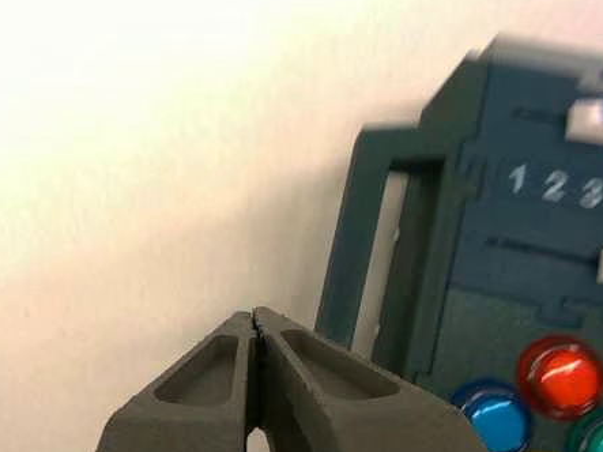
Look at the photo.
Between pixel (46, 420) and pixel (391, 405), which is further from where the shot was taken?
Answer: pixel (46, 420)
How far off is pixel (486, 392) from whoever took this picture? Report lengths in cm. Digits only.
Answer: 23.9
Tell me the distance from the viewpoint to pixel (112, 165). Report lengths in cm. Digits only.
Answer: 32.9
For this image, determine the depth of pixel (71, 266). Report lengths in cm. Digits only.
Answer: 32.0
